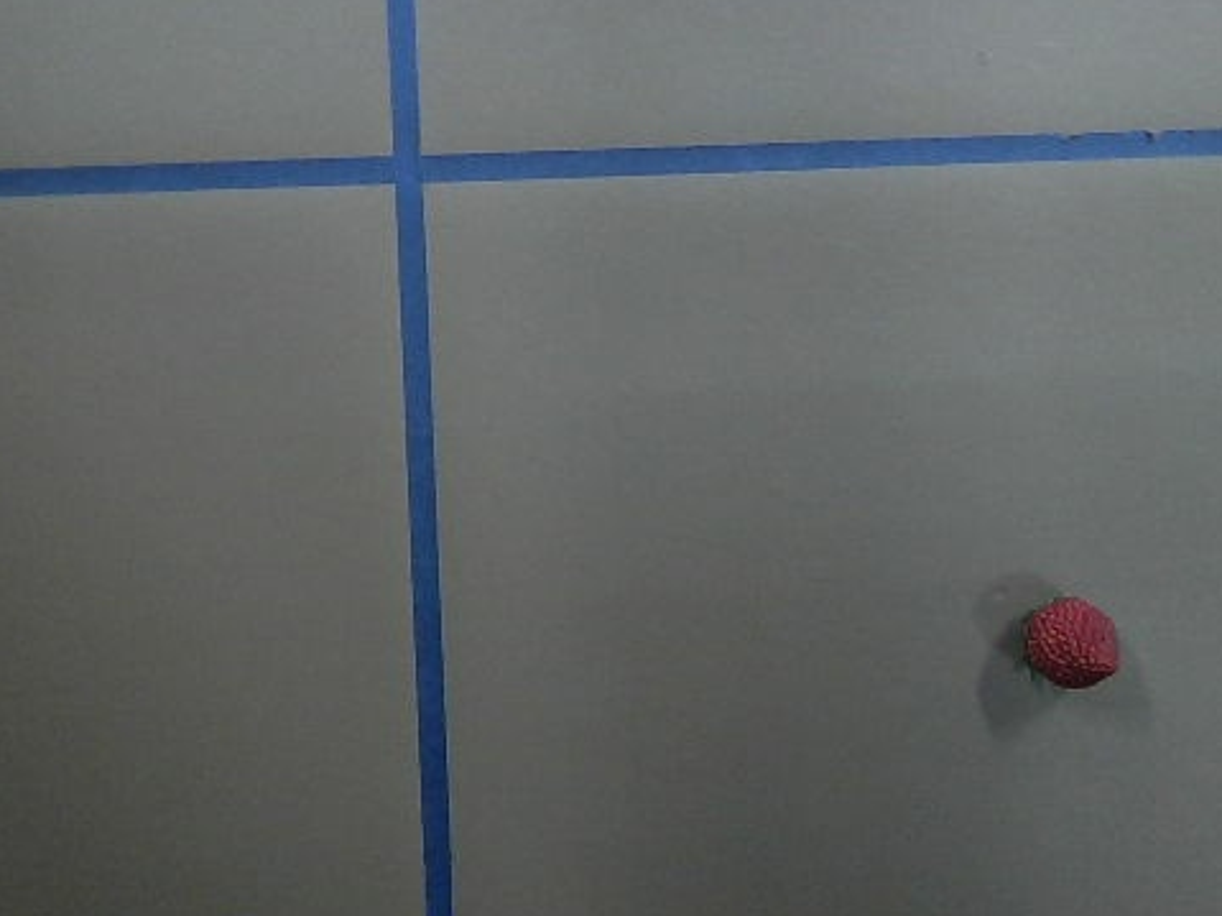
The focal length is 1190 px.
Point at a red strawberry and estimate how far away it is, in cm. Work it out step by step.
Location: (1070, 631)
Opposite edges: (1072, 598), (1072, 687)
Apparent size = 687 - 598 = 89 px
Real size ~ 3.0 cm
Depth = focal length * real size / apparent size = 1190 * 3.0 / 89 = 40.1 cm
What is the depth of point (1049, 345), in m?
0.426
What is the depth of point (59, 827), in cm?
42.3
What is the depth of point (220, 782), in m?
0.424
